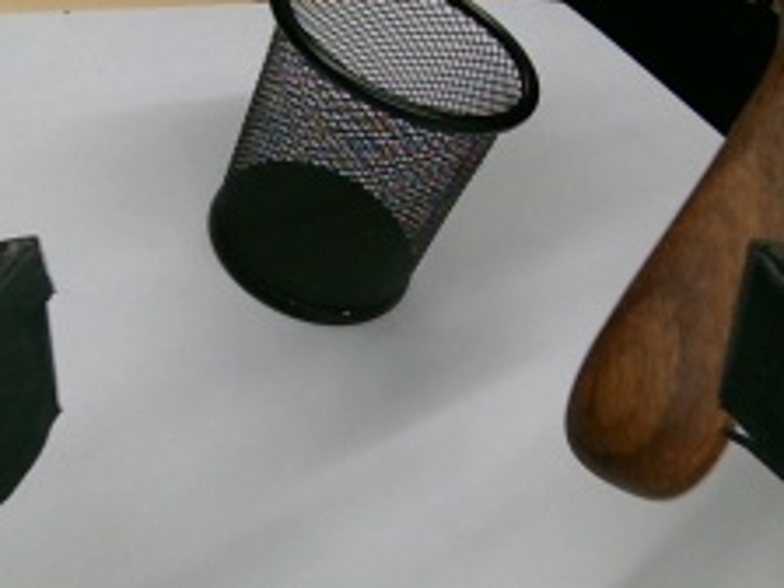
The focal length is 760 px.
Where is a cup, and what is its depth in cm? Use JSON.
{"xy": [348, 110], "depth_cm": 21.5}
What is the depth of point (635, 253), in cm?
38.5
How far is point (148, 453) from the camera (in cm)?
22.1
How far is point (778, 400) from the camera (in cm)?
8.2
